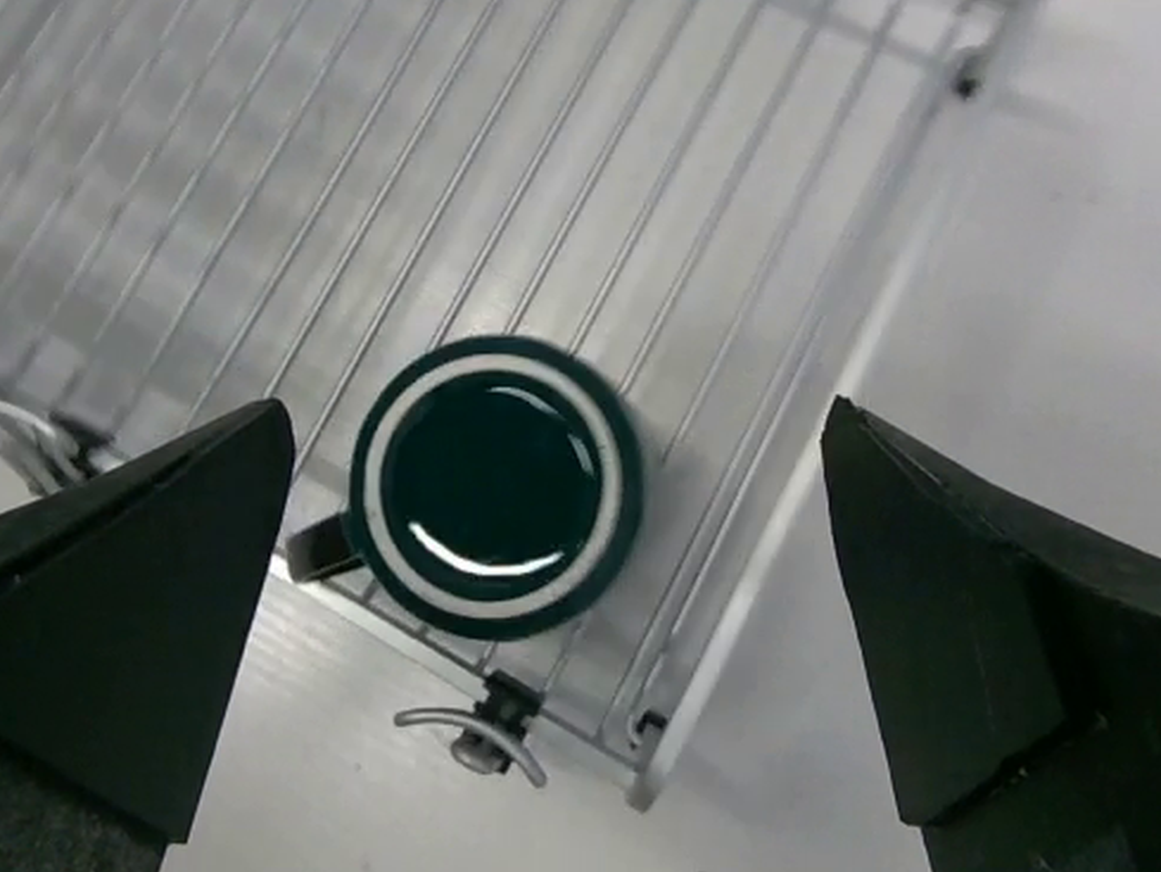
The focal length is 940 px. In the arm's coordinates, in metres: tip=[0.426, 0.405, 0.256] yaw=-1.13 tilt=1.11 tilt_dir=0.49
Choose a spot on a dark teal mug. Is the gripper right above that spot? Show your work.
Dark teal mug: at (490, 512)
Going straight down, the gripper lands at: (606, 467)
Gap right in the picture ~ -0.031 m
Gap up in the picture ~ -0.012 m
Picture right, in the arm's axes = (cos(yaw), sin(yaw)) = (cos(-1.13), sin(-1.13)) = (0.427, -0.904)
Picture up, in the arm's axes = (-sin(yaw), cos(yaw)) = (0.904, 0.427)
Move = gap right * picture right + gap up * picture up = -0.031 * (0.427, -0.904) + (-0.012) * (0.904, 0.427) = (-0.024, 0.023) m
Target = tip + move = (0.426, 0.405) + (-0.024, 0.023) = (0.402, 0.428) m
Length of the move = sqrt((-0.024)**2 + 0.023**2) = 0.033 m
Lined up (within 0.02 m)? 0.033 >= 0.02, so no
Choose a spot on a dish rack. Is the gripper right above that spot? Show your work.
Dish rack: at (248, 72)
Going straight down, the gripper lands at: (606, 467)
Gap right in the picture ~ -0.173 m
Gap up in the picture ~ 0.184 m
Picture right, in the arm's axes = (cos(yaw), sin(yaw)) = (cos(-1.13), sin(-1.13)) = (0.427, -0.904)
Picture up, in the arm's axes = (-sin(yaw), cos(yaw)) = (0.904, 0.427)
Move = gap right * picture right + gap up * picture up = -0.173 * (0.427, -0.904) + 0.184 * (0.904, 0.427) = (0.092, 0.235) m
Target = tip + move = (0.426, 0.405) + (0.092, 0.235) = (0.518, 0.640) m
Length of the move = sqrt(0.092**2 + 0.235**2) = 0.252 m
Lined up (within 0.02 m)? 0.252 >= 0.02, so no
